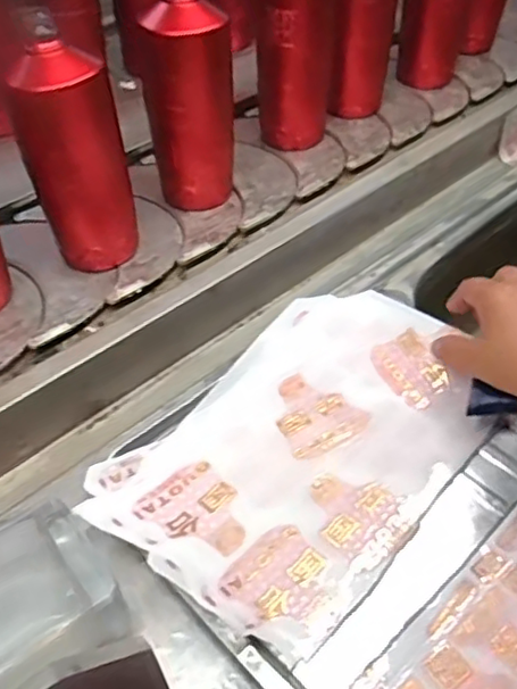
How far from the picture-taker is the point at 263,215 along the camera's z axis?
2.245ft

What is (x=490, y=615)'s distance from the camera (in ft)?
1.40

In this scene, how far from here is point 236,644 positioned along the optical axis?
0.41 meters

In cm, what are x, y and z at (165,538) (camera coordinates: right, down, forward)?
(-6.1, 12.8, 45.5)

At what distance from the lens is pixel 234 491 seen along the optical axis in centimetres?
49.4

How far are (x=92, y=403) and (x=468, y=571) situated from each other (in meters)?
0.33

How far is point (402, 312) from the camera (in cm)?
58.8

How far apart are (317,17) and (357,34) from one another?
0.08m

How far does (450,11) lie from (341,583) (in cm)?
71.2

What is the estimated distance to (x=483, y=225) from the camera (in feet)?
2.42

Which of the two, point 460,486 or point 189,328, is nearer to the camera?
point 460,486

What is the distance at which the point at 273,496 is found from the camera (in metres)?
0.49

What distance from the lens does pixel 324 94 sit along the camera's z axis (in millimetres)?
783

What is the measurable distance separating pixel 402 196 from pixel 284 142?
0.477ft

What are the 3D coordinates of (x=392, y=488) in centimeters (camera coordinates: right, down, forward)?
(9.8, 10.5, 49.4)

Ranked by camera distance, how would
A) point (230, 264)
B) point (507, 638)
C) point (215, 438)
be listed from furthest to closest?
1. point (230, 264)
2. point (215, 438)
3. point (507, 638)

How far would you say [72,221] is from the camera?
23.53 inches

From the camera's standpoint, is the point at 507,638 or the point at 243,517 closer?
the point at 507,638

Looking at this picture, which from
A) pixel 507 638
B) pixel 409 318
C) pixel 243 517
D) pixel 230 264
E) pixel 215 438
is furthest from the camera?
pixel 230 264

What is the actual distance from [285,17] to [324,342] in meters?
0.33

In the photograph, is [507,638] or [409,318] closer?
[507,638]

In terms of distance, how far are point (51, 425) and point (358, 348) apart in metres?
0.26

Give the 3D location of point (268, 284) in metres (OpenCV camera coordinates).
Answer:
(0.010, -0.059, 0.676)
